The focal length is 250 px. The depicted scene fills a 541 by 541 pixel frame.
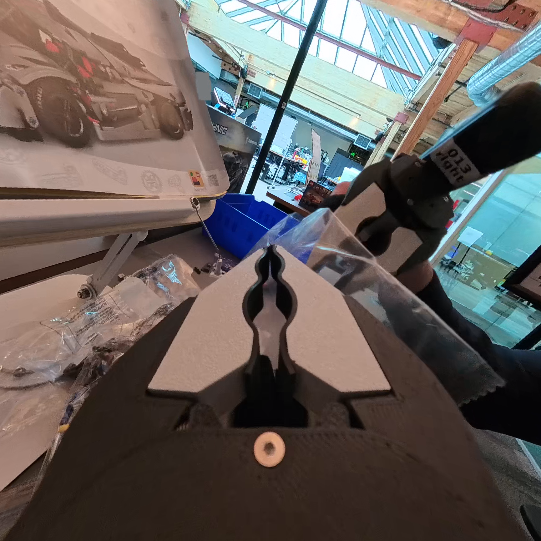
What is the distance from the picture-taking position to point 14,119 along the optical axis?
0.427ft

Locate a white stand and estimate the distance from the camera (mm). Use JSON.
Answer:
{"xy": [78, 218], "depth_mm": 149}

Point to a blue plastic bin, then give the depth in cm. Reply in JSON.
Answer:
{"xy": [247, 226], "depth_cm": 54.7}

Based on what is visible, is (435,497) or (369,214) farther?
(369,214)

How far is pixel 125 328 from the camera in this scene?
0.947ft

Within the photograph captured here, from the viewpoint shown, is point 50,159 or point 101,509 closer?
point 101,509

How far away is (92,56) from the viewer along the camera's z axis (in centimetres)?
18.5

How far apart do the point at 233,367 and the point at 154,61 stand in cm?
29.9

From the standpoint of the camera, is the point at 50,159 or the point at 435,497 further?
the point at 50,159

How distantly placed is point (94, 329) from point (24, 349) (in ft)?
0.177

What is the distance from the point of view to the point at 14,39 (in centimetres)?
13.9

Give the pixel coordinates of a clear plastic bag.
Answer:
(377, 286)

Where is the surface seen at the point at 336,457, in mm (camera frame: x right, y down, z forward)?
(13, 36, 47)

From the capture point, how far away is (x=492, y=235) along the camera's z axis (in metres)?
3.389

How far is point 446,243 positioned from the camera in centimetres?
380.7

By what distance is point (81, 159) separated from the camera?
159 mm

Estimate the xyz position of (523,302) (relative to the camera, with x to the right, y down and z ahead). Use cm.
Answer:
(361.6, 46.7, 356.4)

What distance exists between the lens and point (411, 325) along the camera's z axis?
0.446 ft

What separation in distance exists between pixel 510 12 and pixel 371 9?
233.2 cm

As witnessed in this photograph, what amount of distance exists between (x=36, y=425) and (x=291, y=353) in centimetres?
24.1
